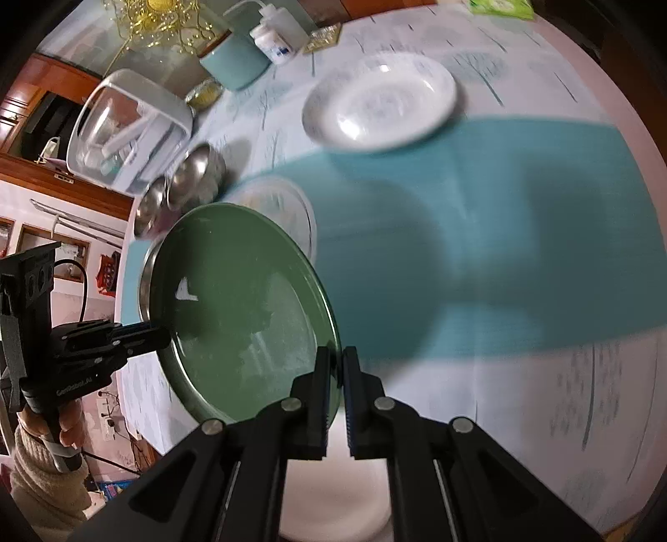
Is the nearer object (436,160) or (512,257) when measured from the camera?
(512,257)

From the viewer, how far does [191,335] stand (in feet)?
0.53

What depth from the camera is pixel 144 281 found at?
1.091 feet

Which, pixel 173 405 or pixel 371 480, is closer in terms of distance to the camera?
pixel 371 480

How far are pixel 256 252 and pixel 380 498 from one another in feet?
0.78

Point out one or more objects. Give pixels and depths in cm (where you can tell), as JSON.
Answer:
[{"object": "jar", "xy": [204, 94], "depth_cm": 40.9}, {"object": "teal canister", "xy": [235, 62]}, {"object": "white plastic container", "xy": [133, 129]}, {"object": "green plate", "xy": [246, 308], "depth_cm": 13.4}]

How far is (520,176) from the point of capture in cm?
16.5

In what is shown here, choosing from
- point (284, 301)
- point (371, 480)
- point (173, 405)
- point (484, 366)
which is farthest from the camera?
point (173, 405)

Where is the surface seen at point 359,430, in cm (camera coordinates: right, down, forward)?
(0.7, 4.2, 6.6)

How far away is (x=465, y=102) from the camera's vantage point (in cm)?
19.4

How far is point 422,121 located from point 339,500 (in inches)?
15.70

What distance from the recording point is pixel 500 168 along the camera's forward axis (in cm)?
17.5

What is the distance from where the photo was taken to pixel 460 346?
0.17 metres

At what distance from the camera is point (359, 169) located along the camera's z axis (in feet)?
0.78

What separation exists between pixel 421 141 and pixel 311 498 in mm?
389

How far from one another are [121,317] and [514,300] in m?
0.75

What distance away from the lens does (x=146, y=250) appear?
0.44 meters

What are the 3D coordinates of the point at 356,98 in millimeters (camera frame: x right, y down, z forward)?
(27, -236, 254)
